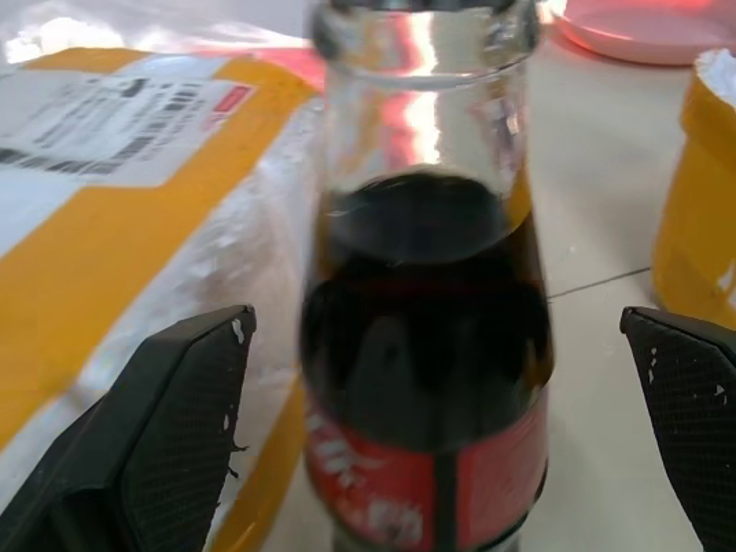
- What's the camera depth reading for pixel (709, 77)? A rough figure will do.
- The camera is 178 millimeters from pixel (709, 77).
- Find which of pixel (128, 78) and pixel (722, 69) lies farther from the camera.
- Pixel (128, 78), by depth.
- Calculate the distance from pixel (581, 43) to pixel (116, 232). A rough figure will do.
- Straight line: 417 millimeters.
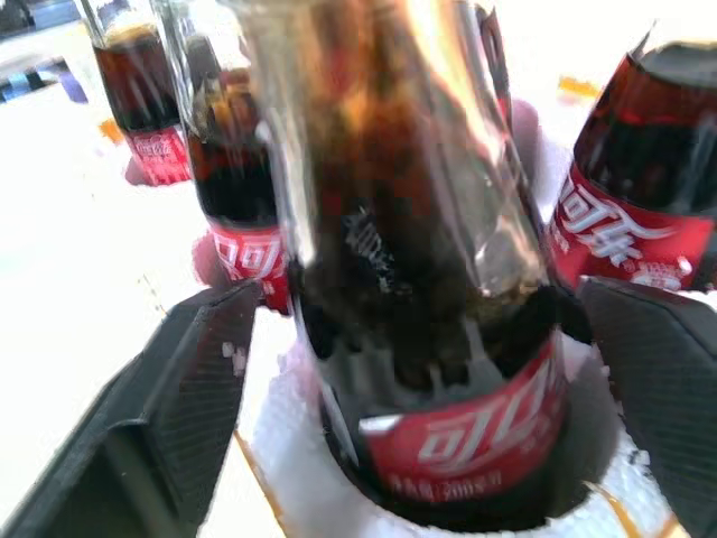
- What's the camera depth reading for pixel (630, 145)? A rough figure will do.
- The camera is 119 millimeters from pixel (630, 145).
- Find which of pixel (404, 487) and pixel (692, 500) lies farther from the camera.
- Pixel (404, 487), by depth.
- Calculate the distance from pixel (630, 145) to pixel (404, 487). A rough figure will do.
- Straight line: 105 millimeters.
